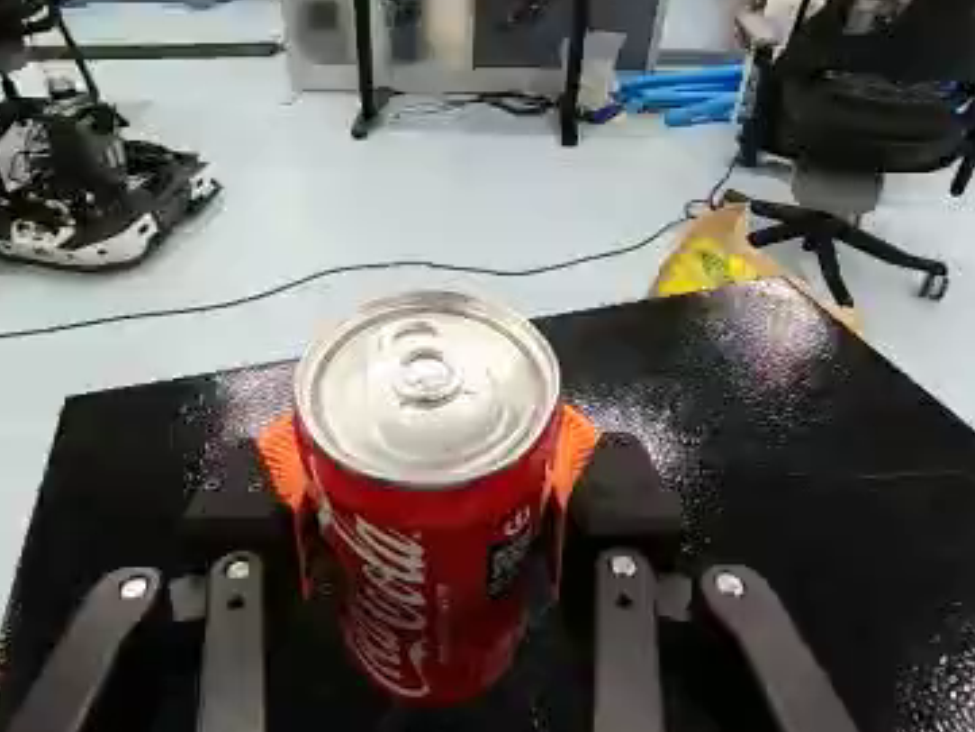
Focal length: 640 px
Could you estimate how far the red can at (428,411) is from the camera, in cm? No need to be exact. 13 cm
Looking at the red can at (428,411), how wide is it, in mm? 49 mm
